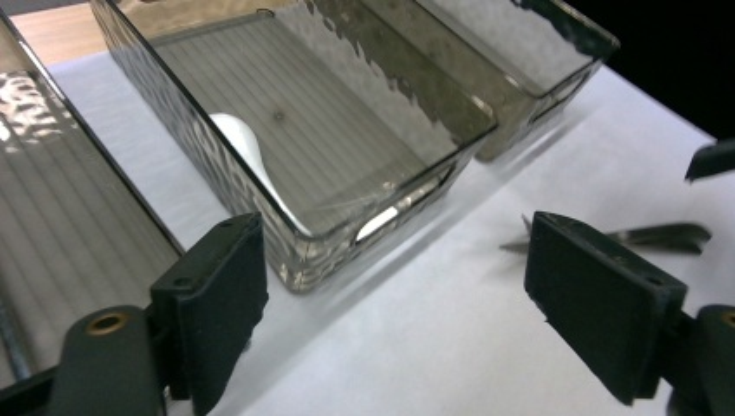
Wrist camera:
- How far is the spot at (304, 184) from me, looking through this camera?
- ~269 millimeters
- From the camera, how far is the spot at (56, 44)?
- ~288 millimeters
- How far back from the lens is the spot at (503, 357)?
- ~236 millimeters
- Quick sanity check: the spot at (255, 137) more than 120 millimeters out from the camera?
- Yes
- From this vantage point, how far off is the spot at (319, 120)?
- ~305 millimeters
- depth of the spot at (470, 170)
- ~318 millimeters
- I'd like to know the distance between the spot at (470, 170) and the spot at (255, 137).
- ~176 millimeters
